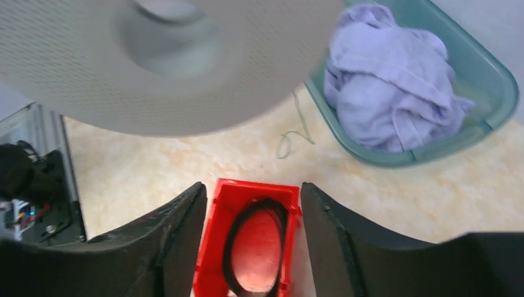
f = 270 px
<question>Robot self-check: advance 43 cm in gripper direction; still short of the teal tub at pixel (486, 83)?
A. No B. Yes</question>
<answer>A</answer>
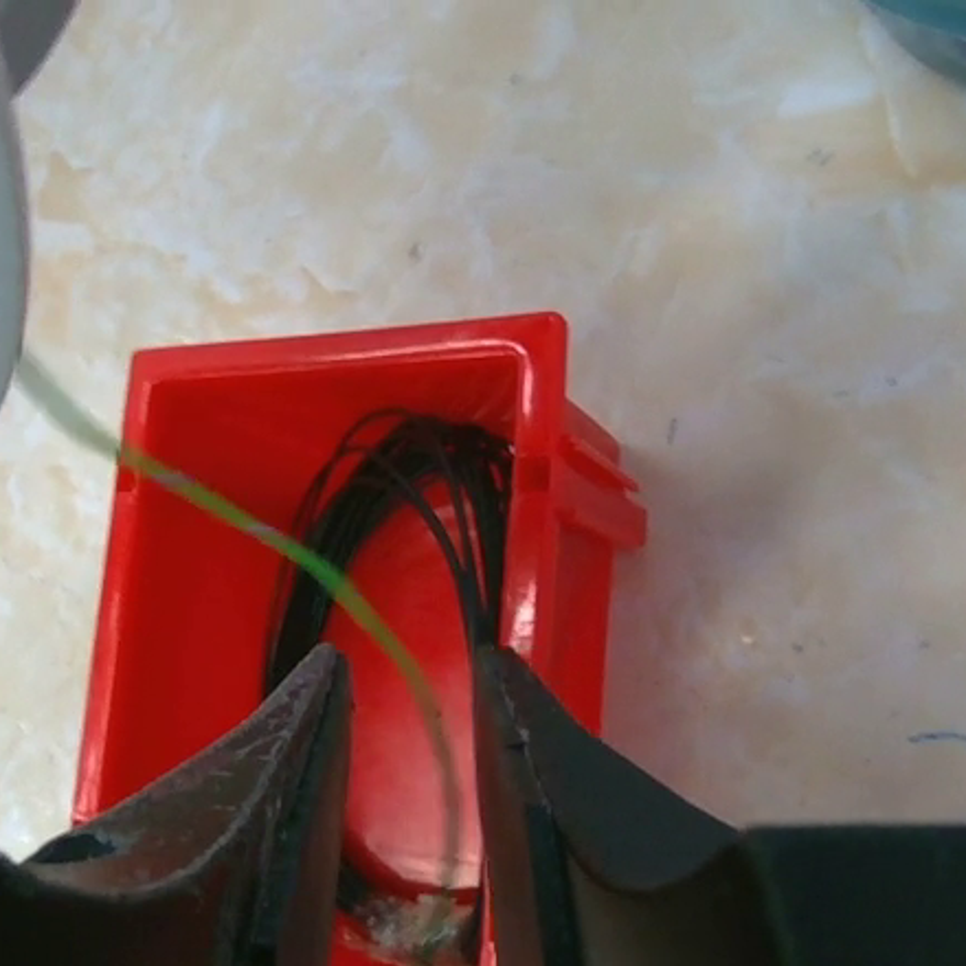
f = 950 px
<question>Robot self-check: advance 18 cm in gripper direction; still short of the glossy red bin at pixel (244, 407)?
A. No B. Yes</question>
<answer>A</answer>
